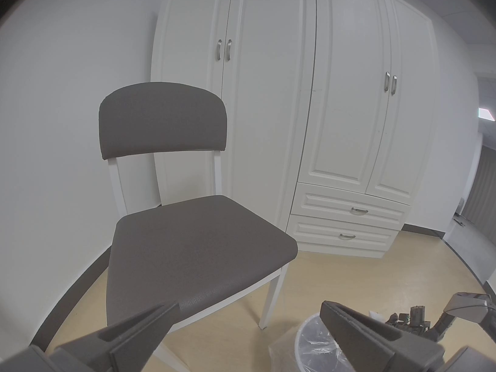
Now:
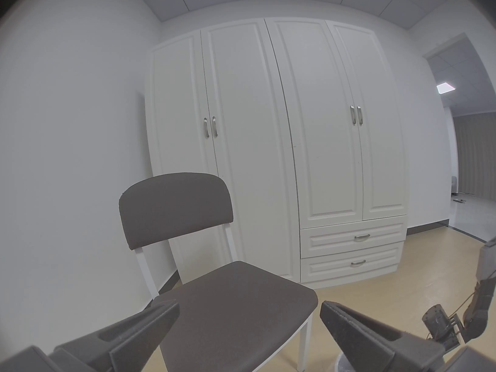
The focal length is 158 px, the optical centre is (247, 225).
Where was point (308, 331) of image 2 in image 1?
[278, 286]
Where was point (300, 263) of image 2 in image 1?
[288, 218]
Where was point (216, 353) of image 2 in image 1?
[163, 281]
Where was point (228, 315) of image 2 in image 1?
[191, 243]
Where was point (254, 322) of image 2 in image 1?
[217, 256]
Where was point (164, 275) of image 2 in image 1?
[144, 204]
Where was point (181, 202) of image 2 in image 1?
[168, 114]
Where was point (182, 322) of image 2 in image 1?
[139, 243]
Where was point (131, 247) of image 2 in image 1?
[104, 156]
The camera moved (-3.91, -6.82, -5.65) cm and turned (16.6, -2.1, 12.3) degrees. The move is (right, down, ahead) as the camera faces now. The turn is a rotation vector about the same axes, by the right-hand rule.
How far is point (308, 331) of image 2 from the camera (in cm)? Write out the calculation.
In image 1: (278, 286)
Lens distortion: too large to triangulate
Depth: about 40.8 cm
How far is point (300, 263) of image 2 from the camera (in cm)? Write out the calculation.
In image 1: (288, 218)
Lens distortion: small
Without the rotation = (288, 218) rotated by (-16.6, 2.1, -12.3) degrees = (298, 255)
Disparity in y = 255 - 263 = -8 px, too small to triangulate
Depth: about 91.7 cm
